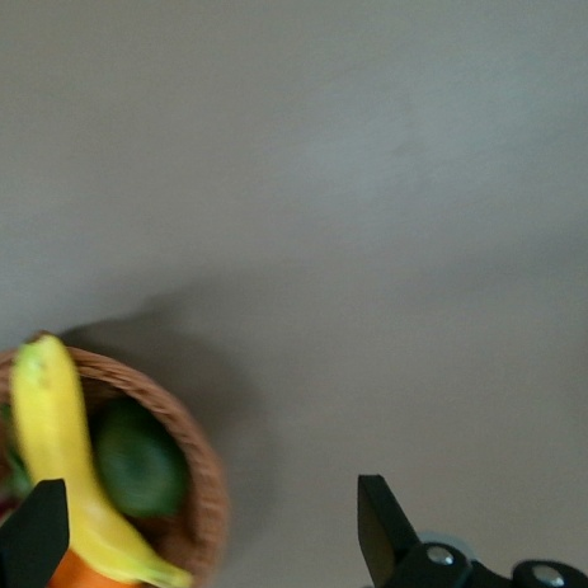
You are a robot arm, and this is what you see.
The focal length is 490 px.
After a horizontal flip of the picture, which one should I tell a viewer is the rightmost, the banana or the green fruit at [142, 469]? Answer: The banana.
Taking x as the pixel column, increasing rightward, which object would argmin over x return: the banana or the green fruit at [142, 469]? Answer: The banana.
